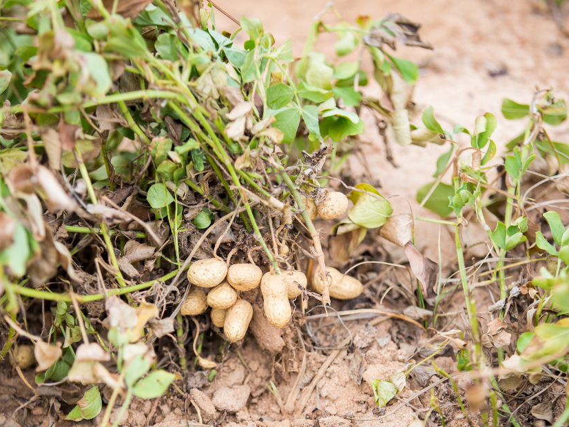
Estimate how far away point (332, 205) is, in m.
1.093
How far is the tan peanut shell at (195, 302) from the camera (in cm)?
108.3
